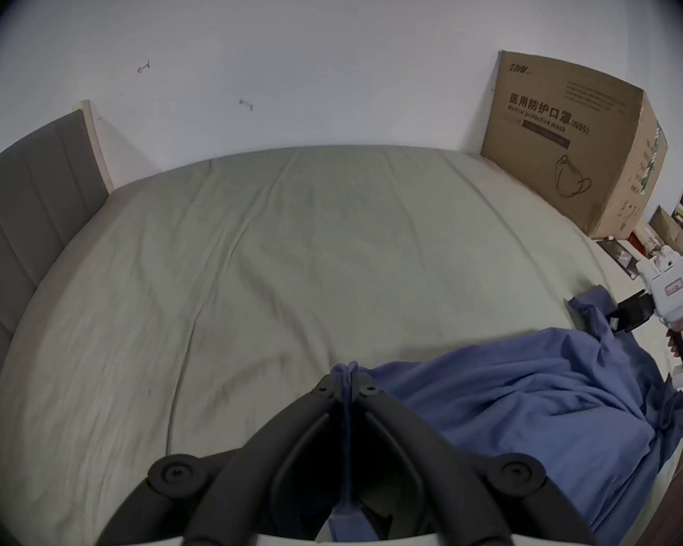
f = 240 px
Say which is more distant from the camera: the point at 319,313 or the point at 493,203.
=> point at 493,203
Which is closer to the camera if you compare the point at 338,392 and the point at 364,81?
=> point at 338,392
Give the 3D distance separating the point at 319,313 and the point at 409,116. In mm, please. No need to be exact. Number only.
=> 818
Depth estimate for the point at 224,286, please. In mm, please. No need to be exact. Number only.
=> 278
Compare the depth of the point at 409,116 and the point at 201,306; which is closer to the camera?
=> point at 201,306
